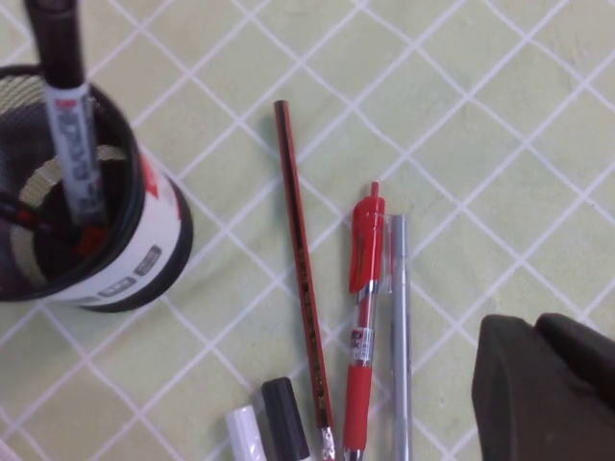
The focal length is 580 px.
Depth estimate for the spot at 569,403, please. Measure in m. That's 0.078 meters.
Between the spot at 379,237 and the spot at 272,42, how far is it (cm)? That's roughly 12.7 centimeters.
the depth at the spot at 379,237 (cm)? 29.1 centimeters or so.
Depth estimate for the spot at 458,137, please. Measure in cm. Maybe 30.9 centimeters.
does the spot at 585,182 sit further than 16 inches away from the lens No
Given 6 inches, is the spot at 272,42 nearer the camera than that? No
